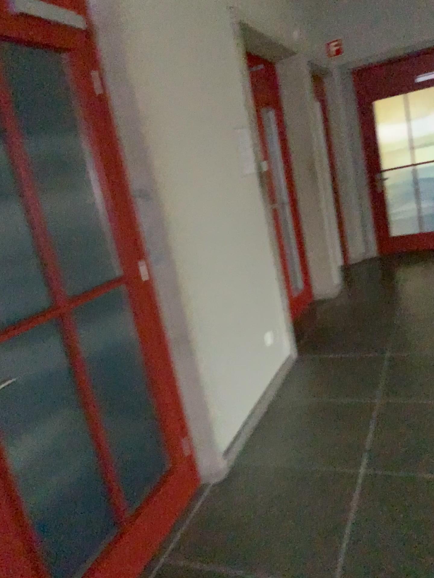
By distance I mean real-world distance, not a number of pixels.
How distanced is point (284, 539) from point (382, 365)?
5.40 feet

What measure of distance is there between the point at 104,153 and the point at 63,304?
657 millimetres

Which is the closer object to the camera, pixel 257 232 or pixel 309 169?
pixel 257 232

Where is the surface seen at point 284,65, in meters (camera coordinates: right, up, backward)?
(0.65, 2.05, -4.56)

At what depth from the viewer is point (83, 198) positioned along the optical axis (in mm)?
2041

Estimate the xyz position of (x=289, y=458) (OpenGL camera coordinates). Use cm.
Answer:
(37, -89, -244)

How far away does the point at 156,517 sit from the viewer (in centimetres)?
207

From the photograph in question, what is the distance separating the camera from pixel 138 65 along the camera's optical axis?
6.96 feet

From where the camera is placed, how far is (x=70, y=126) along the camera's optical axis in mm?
2033

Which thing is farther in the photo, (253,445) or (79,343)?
(253,445)

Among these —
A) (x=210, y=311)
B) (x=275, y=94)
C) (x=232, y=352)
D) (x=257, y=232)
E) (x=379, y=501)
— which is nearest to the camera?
(x=379, y=501)

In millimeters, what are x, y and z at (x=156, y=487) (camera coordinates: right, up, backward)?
(-257, -880, -2078)

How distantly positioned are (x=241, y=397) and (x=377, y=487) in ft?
3.07

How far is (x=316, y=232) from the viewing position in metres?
4.94

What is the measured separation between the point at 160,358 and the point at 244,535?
0.81m

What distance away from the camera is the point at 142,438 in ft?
7.46

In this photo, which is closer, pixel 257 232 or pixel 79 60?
pixel 79 60

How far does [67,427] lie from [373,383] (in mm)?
2012

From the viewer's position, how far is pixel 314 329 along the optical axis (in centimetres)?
416

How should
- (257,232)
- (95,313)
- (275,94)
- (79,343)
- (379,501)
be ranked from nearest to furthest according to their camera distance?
(79,343)
(95,313)
(379,501)
(257,232)
(275,94)

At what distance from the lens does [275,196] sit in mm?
4660

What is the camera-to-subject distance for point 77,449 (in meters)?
1.70

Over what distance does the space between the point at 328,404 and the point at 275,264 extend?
114 cm
